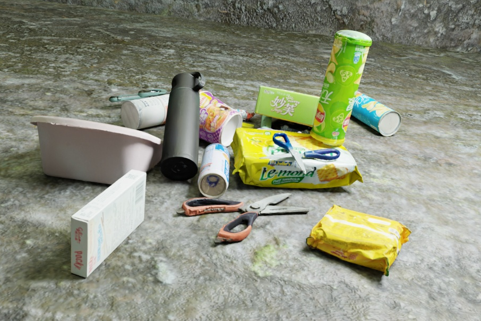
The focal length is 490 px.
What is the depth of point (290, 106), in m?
1.167
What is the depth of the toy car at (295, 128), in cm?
116.2
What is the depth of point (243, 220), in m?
0.791
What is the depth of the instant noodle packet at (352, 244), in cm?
72.8
